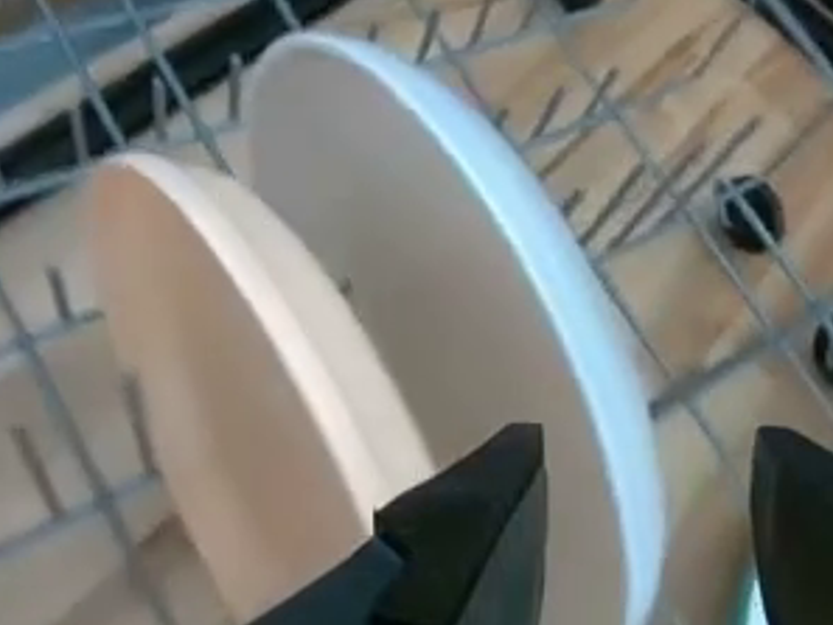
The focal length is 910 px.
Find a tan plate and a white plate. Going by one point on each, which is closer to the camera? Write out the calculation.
Tan plate: at (290, 396), depth: about 16.9 cm
White plate: at (391, 172), depth: about 20.1 cm
Comparison: 16.9 < 20.1
Closer: tan plate
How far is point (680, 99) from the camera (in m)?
0.552
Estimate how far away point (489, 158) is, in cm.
18.4
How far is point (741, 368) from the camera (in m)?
0.475
